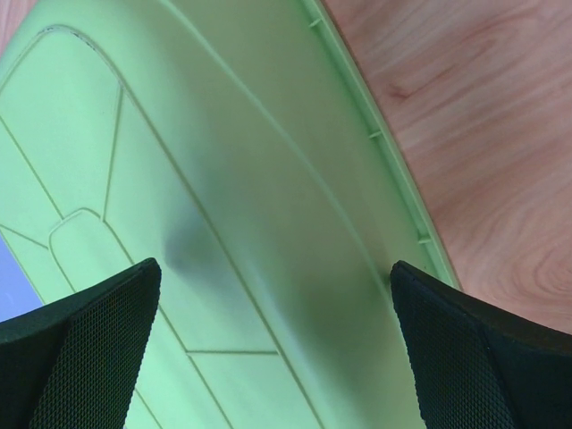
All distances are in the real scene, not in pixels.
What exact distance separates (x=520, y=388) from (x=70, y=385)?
0.093 metres

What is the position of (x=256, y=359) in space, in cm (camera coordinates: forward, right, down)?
(16.1, -1.2, 6.1)

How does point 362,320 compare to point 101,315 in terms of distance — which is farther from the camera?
point 362,320

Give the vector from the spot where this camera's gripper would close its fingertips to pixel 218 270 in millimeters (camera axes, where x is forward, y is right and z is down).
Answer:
(1, -22, 2)

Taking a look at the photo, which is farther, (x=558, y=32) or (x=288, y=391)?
(x=288, y=391)

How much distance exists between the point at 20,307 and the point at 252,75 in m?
0.382

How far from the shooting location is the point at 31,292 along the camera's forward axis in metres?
0.389

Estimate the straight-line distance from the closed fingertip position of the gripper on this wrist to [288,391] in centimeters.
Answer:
5.4

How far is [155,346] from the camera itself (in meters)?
0.205

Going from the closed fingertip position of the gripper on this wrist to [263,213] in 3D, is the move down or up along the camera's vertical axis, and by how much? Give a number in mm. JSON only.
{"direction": "up", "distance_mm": 20}

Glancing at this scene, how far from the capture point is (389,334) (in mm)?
148

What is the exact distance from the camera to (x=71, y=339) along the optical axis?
8.6cm

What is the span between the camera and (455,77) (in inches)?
5.58

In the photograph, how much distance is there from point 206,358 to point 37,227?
0.423 feet

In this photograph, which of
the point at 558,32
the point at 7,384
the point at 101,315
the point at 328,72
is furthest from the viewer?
the point at 328,72

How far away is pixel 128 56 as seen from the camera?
13.0 centimetres

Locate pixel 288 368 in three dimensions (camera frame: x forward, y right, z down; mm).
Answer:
(153, 1, 61)

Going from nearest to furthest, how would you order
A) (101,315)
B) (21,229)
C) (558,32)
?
(101,315) < (558,32) < (21,229)

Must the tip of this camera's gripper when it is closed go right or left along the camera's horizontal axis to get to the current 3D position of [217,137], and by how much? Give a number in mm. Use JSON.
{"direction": "left", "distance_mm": 19}

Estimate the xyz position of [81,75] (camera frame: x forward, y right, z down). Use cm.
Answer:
(14.4, -7.7, -5.3)

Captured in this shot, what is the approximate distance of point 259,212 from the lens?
0.137 metres

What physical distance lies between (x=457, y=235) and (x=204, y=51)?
0.125 meters

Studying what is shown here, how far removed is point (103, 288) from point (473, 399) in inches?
3.91

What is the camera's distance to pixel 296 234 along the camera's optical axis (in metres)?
0.140

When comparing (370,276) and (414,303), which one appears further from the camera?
(370,276)

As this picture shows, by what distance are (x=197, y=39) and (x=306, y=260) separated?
0.085 m

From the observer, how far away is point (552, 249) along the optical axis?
0.148 metres
